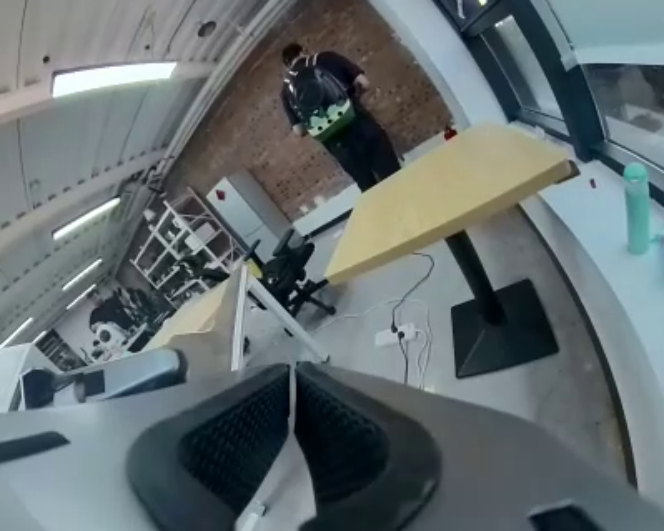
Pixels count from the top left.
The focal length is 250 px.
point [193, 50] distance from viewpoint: 2.09 metres
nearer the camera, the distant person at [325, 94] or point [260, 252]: the distant person at [325, 94]
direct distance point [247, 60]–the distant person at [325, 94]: 2.36 metres
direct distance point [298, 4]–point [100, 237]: 5.88 metres
